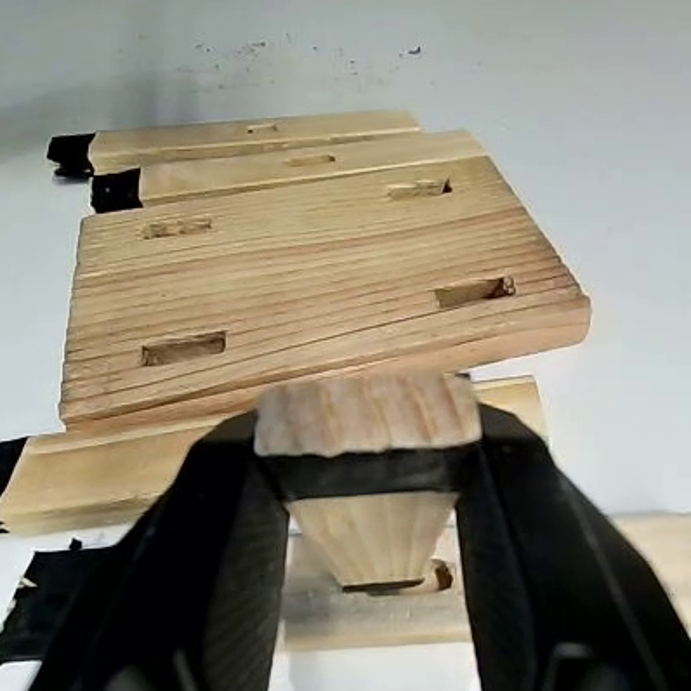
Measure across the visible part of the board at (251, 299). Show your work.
Actual span ≈ 22.6 cm
Opposite edges: (68, 328), (555, 252)
Span in pixels = √((555 - 68)² + (328 - 252)²) = 493 px
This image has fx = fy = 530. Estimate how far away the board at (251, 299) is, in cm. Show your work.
Distance = focal length × actual span / span in pixels = 530 × 22.6 / 493 = 24.3 cm
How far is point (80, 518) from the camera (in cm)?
18.7
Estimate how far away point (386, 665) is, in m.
0.16
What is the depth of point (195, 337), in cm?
22.4
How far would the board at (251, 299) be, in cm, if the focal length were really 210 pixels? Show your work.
Distance = focal length × actual span / span in pixels = 210 × 22.6 / 493 = 9.6 cm
